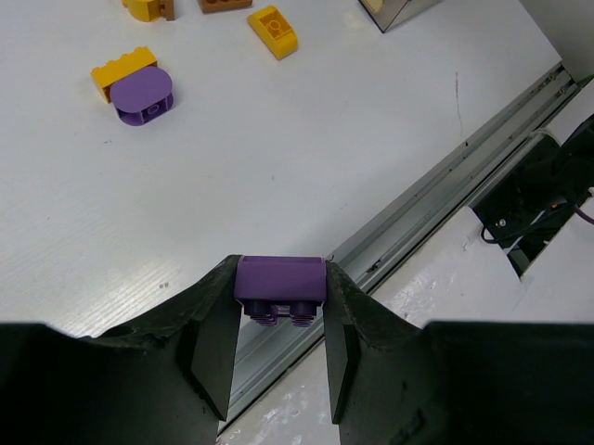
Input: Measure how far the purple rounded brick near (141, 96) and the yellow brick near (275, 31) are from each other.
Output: 181 millimeters
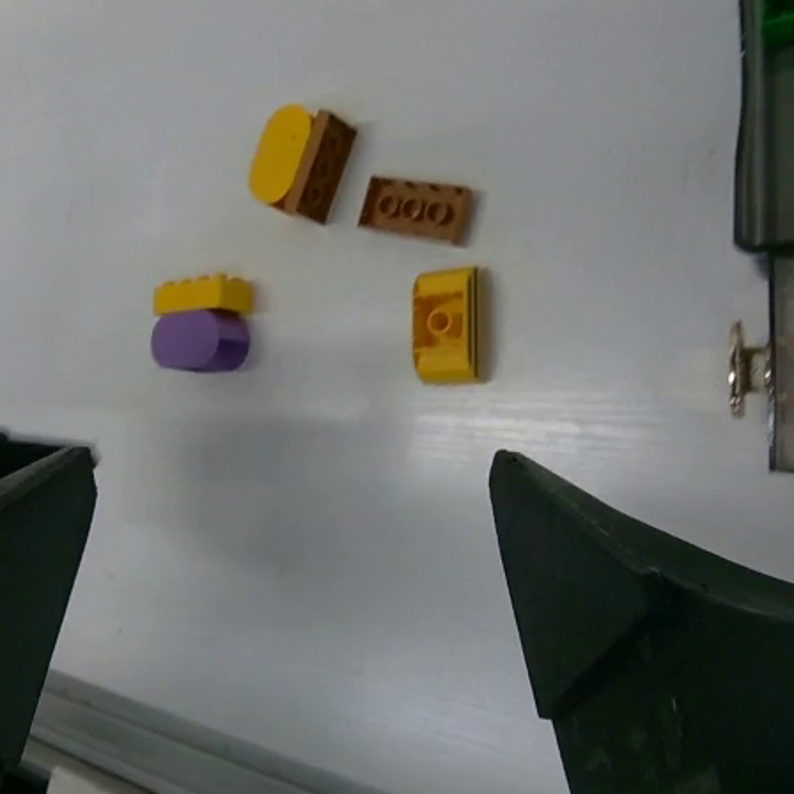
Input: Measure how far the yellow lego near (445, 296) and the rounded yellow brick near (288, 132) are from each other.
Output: 150 millimeters
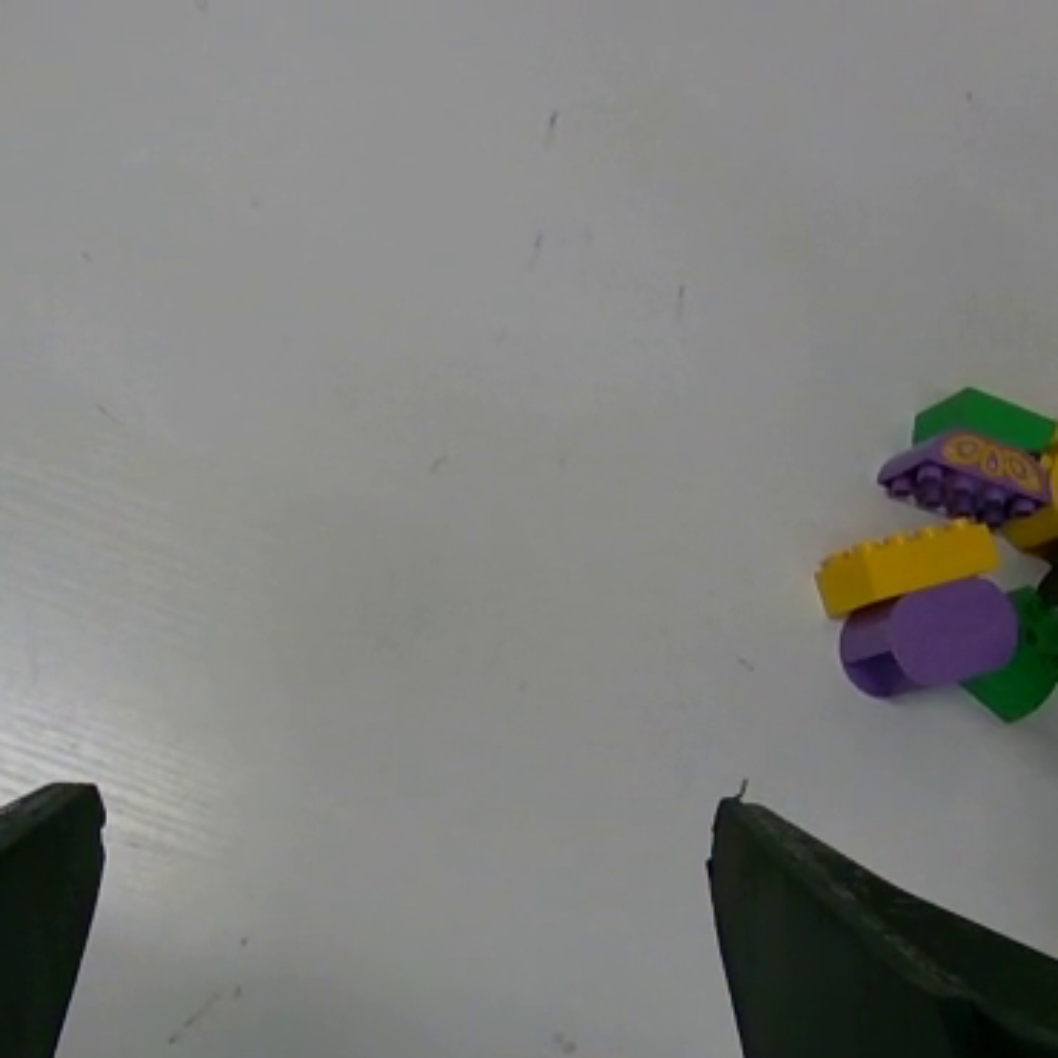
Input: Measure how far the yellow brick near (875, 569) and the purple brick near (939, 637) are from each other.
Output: 37 millimeters
